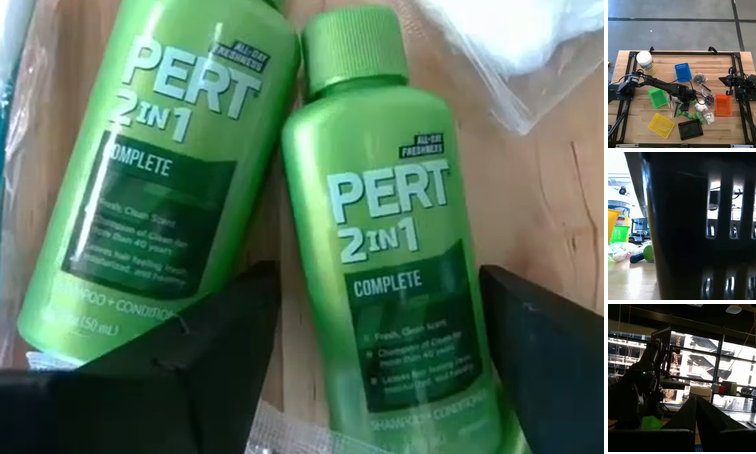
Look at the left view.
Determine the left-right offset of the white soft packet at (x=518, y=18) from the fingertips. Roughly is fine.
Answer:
3cm right
